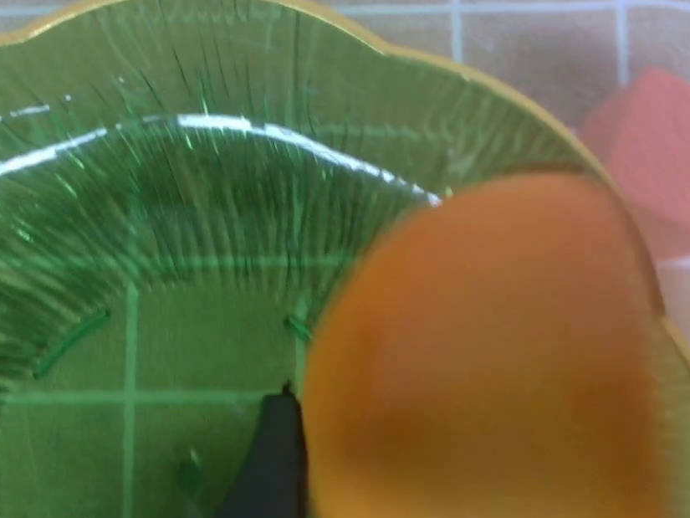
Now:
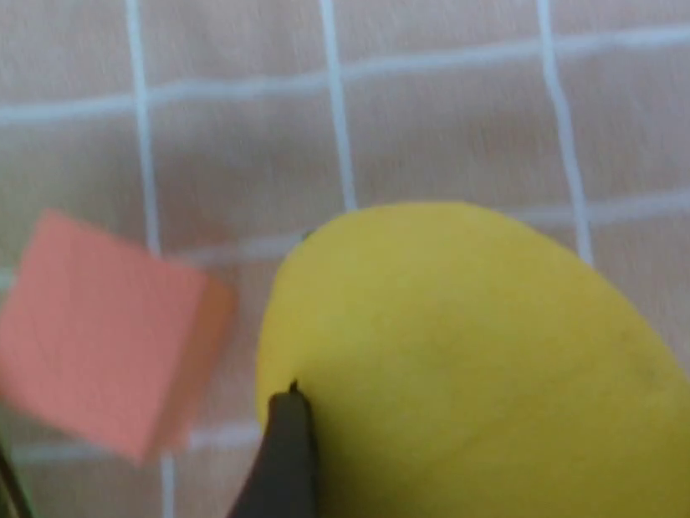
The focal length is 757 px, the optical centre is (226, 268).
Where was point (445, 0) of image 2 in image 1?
out of view
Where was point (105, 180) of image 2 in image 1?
[590, 64]
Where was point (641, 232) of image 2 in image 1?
out of view
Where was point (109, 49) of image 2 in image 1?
out of view
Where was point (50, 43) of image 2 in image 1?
out of view
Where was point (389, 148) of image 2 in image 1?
out of view
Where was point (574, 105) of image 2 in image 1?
out of view
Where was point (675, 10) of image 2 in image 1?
out of view
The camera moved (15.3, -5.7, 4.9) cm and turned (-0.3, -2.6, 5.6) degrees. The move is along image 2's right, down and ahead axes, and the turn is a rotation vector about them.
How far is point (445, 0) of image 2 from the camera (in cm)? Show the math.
Match in image 1: out of view, so can't triangulate
Depth by eye: about 18.7 cm
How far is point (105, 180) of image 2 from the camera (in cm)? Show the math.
Match in image 1: (590, 64)
Lens distortion: small
Corrected for the turn = (590, 64) rotated by (0.3, 2.6, -5.6) degrees = (611, 18)
Parallax in x = 611 - 105 = 506 px
Pixels from centre = 611 - 226 = 385 px
Depth = (focal length * move right - pixels from centre * move ahead) / parallax = (757 * 15.3 - 385 * 4.9) / 506 = (11582.1 - 1886.5) / 506 = 9695.6 / 506 = 19.2 cm
